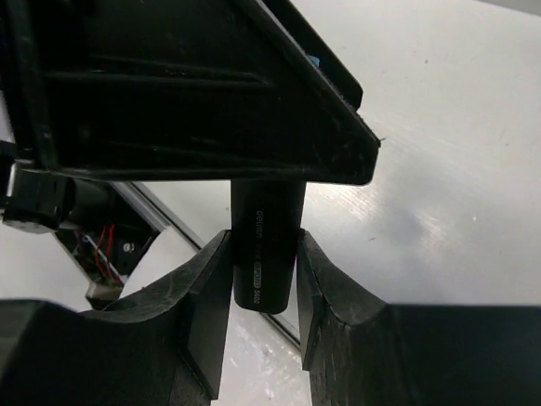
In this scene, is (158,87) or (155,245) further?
(155,245)

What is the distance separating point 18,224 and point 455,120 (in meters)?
0.439

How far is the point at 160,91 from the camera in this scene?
0.090m

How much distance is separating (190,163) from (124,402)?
5.8 centimetres

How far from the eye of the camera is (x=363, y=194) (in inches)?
13.33

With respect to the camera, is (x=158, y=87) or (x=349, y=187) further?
(x=349, y=187)

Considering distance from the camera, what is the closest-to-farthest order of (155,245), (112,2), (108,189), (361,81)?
(112,2) → (361,81) → (155,245) → (108,189)

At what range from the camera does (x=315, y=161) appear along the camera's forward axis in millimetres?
98

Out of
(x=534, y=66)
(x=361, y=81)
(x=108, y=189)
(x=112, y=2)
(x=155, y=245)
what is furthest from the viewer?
(x=108, y=189)

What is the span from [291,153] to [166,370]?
59 millimetres

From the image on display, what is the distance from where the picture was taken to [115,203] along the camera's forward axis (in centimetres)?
46.8

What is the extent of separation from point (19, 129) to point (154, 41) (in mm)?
38

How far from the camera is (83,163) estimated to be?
3.66 inches

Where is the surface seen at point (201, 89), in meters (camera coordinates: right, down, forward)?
(-0.017, -0.028, 0.090)

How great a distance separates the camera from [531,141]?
0.940 ft

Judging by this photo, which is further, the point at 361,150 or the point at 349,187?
the point at 349,187

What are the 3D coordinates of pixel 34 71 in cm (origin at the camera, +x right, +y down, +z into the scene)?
(-5.2, -2.9, 7.9)

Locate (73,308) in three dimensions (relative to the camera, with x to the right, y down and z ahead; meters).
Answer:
(-0.252, 0.136, 0.473)

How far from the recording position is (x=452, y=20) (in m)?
0.340

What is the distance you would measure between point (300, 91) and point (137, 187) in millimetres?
427

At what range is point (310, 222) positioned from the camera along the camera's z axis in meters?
0.356

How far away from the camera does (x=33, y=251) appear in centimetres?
53.6
